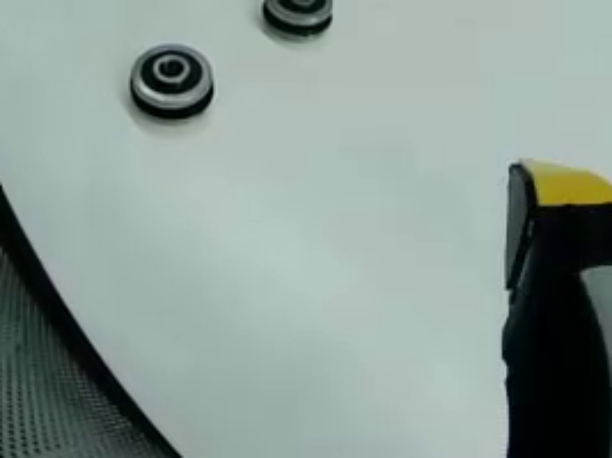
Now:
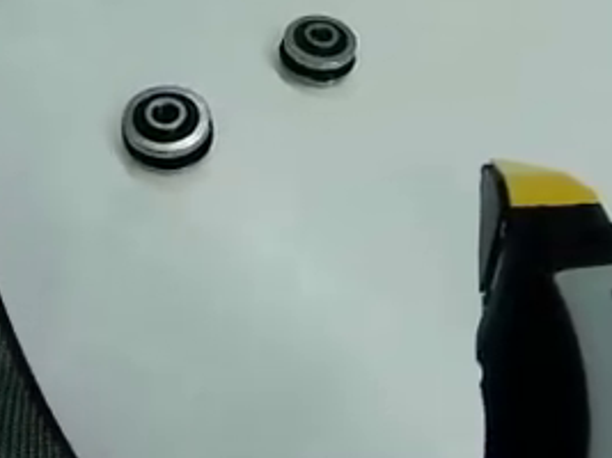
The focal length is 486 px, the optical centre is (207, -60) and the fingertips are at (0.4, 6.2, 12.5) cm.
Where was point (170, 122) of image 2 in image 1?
[176, 76]
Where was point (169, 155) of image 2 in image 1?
[176, 106]
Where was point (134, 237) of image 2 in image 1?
[146, 187]
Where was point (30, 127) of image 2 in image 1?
[40, 90]
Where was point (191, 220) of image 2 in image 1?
[201, 165]
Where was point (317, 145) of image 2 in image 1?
[305, 93]
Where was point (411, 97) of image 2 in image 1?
[384, 50]
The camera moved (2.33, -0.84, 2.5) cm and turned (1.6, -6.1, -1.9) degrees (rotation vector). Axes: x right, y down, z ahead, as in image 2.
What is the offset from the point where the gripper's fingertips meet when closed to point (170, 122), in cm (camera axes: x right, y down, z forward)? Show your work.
In image 1: (176, 76)
Lens distortion: small
With the camera's turn undone = (176, 76) rotated by (-1.6, 6.1, 1.9) degrees = (223, 90)
Disparity in x = 223 - 170 = 53 px
Pixels from centre = 223 - 207 = 16 px
Depth = (focal length * move right - pixels from centre * move ahead) / disparity = (486 * 2.33 - 16 * 2.5) / 53 = (1132.38 - 40) / 53 = 1092.38 / 53 = 20.6 cm
Right of the camera ≈ -1.6 cm
Down from the camera ≈ 8.1 cm
Offset = (right, down, depth) - fingertips = (-1.6, 8.1, 20.6) - (0.4, 6.2, 12.5) = (-2.0, 1.9, 8.1) cm
Is that point where the fingertips would close? no
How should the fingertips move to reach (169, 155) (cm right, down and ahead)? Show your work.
In image 1: (176, 106)
Lens distortion: noticeable, but triangulation still works here
With the camera's turn undone = (176, 106) rotated by (-1.6, 6.1, 1.9) degrees = (222, 121)
Disparity in x = 222 - 169 = 53 px
Pixels from centre = 222 - 207 = 15 px
Depth = (focal length * move right - pixels from centre * move ahead) / disparity = (486 * 2.33 - 15 * 2.5) / 53 = (1132.38 - 37.5) / 53 = 1094.88 / 53 = 20.7 cm
Right of the camera ≈ -1.7 cm
Down from the camera ≈ 9.8 cm
Offset = (right, down, depth) - fingertips = (-1.7, 9.8, 20.7) - (0.4, 6.2, 12.5) = (-2.1, 3.6, 8.2) cm
Is that point where the fingertips would close? no
